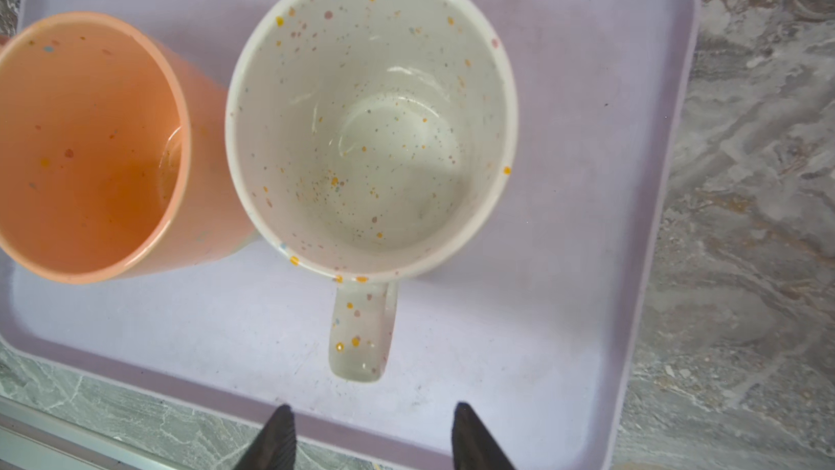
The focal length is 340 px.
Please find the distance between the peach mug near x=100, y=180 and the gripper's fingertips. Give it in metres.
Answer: 0.17
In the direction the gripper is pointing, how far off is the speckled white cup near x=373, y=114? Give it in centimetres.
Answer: 13
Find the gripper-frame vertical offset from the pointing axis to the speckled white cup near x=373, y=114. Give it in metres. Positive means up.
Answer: 0.06
